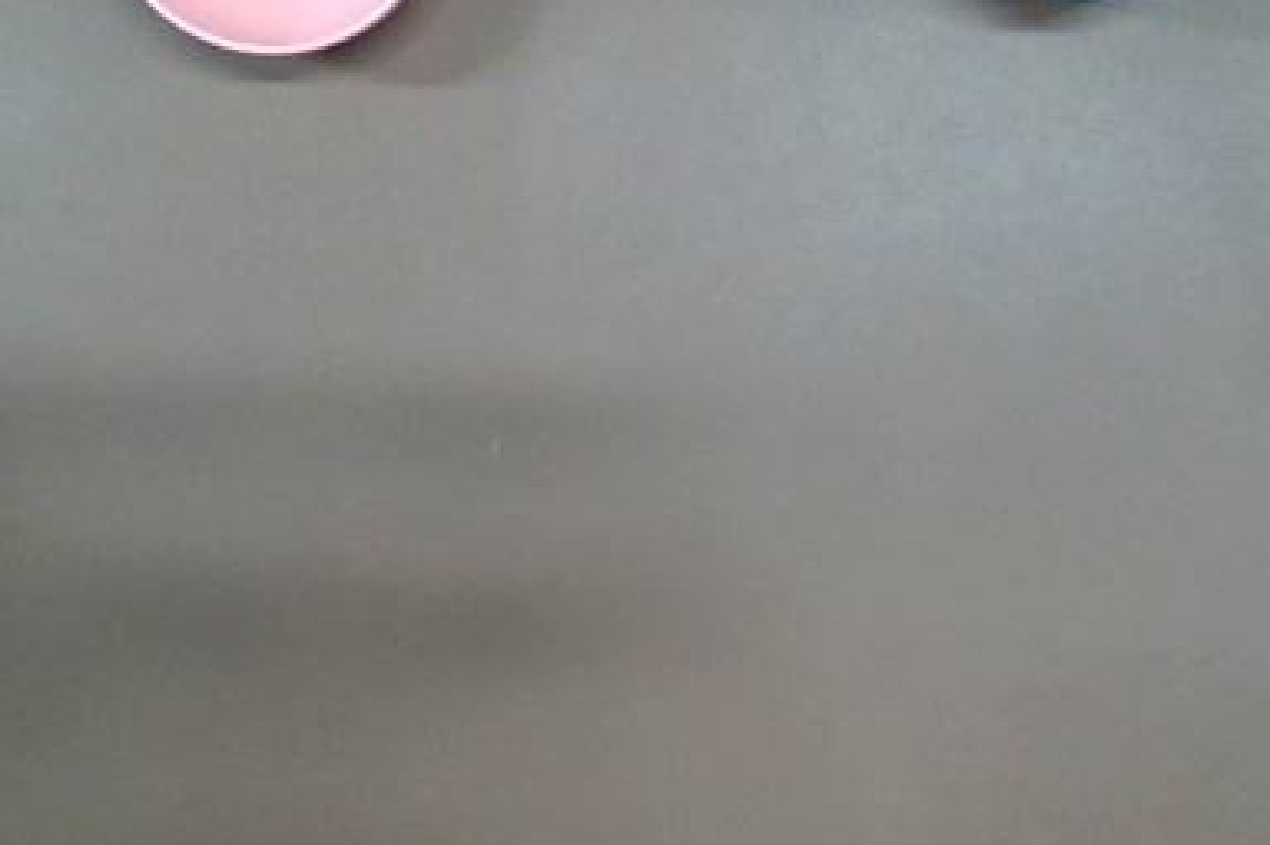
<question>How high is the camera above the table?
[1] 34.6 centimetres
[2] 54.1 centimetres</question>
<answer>[2]</answer>
